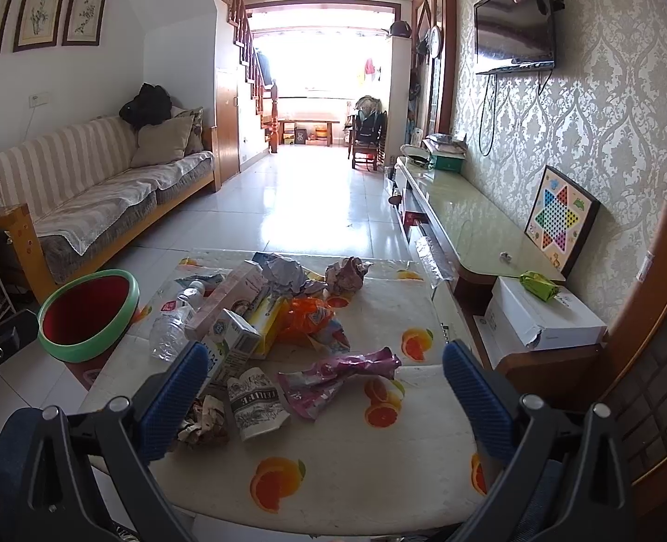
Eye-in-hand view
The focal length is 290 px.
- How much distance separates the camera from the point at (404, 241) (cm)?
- 168.5 cm
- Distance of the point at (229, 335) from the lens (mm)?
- 308 mm
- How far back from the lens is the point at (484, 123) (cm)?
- 128.3 cm
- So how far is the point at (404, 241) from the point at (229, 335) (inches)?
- 59.2 in
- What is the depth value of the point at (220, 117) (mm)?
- 2148 mm
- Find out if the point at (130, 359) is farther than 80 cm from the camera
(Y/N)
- N
